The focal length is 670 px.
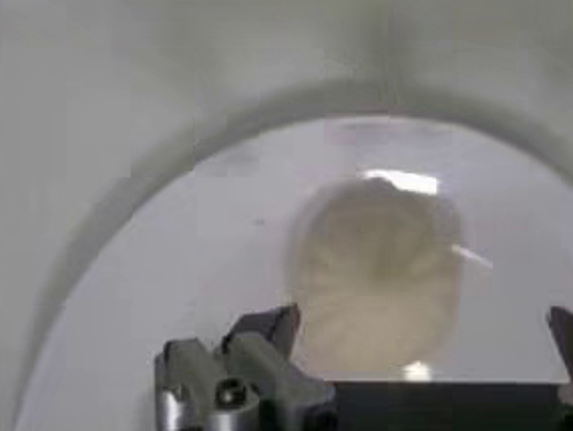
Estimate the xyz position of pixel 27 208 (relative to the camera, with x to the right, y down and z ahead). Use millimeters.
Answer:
(-120, -4, 337)

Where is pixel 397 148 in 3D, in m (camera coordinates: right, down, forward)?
(0.053, -0.032, 0.316)

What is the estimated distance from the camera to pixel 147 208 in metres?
0.311

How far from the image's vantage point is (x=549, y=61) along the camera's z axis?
13.49 inches

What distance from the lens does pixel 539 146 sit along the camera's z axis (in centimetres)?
34.1

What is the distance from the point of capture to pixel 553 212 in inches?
12.49

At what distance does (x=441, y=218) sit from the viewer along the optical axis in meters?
0.325

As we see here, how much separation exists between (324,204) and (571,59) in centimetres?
16.0

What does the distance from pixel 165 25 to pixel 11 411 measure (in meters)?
0.194

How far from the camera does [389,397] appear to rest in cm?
16.2

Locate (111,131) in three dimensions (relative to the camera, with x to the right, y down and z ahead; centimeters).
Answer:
(-8.3, -4.1, 33.9)

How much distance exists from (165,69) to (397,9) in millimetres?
122

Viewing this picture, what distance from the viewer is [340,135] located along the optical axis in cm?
31.3

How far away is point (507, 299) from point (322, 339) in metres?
0.096

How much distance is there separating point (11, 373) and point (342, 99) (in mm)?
201

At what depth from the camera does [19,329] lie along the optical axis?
335 mm

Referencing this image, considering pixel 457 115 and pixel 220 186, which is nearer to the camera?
pixel 220 186

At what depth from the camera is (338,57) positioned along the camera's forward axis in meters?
0.341

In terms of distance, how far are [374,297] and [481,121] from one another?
0.353ft
